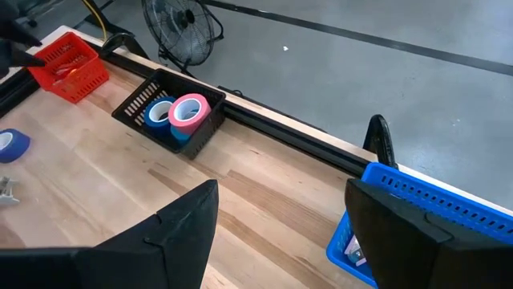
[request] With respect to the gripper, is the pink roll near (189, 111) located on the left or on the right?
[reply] left
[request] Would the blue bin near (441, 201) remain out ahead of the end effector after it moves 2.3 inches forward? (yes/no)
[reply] Yes.
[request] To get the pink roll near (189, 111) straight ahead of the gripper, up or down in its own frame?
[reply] down
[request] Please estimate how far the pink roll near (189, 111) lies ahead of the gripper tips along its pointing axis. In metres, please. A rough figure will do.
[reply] 0.29
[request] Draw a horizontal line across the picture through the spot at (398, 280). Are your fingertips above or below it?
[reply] Above.
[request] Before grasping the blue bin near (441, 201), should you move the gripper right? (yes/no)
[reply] Yes.
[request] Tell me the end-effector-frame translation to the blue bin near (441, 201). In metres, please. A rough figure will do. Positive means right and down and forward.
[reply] 0.17, 0.09, 0.13
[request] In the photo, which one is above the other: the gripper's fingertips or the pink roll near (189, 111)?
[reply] The pink roll near (189, 111).
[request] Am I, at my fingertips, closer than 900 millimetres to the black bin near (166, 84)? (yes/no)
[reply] Yes.
